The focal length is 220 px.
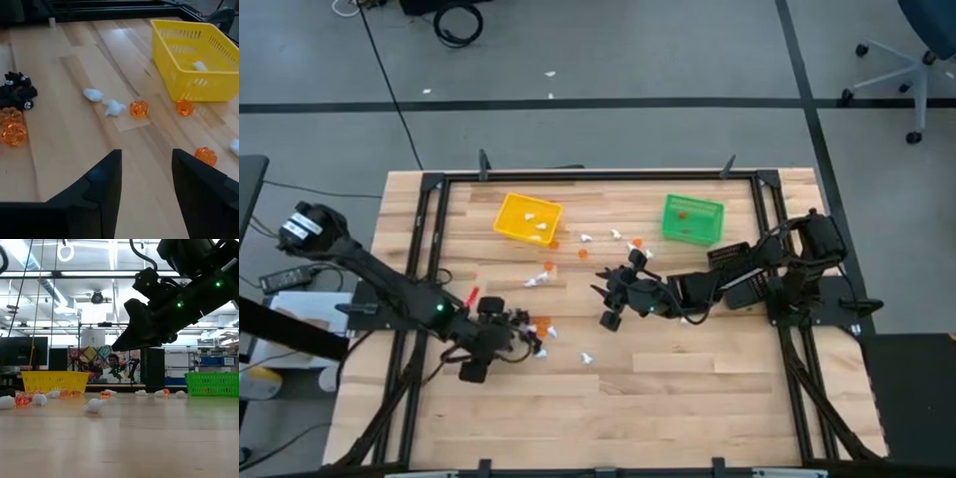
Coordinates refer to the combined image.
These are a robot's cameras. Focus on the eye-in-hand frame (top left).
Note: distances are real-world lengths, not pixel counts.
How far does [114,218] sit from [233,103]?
28.5cm

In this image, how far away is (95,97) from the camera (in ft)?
0.891

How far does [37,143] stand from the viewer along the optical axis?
224 mm

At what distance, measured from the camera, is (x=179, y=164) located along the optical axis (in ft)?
0.296

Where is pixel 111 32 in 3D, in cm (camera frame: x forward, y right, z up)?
(42.4, -1.5, 17.1)

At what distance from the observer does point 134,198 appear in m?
0.192

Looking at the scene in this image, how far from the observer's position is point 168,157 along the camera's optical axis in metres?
0.227

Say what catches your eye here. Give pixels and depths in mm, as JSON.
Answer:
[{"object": "yellow bin", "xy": [203, 60], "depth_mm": 369}]

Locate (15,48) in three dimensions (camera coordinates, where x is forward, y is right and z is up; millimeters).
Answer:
(347, -165, 113)

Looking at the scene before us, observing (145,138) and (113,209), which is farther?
(145,138)

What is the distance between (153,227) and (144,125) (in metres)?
0.115

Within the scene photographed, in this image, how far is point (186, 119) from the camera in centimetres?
27.2

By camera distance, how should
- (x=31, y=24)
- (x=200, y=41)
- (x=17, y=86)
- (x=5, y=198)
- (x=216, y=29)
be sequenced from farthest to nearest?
(x=31, y=24), (x=200, y=41), (x=216, y=29), (x=17, y=86), (x=5, y=198)

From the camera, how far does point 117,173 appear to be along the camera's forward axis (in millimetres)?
84

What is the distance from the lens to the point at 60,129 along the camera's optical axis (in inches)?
9.44

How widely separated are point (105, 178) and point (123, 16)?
47.9cm

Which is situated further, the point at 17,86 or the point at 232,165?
the point at 17,86
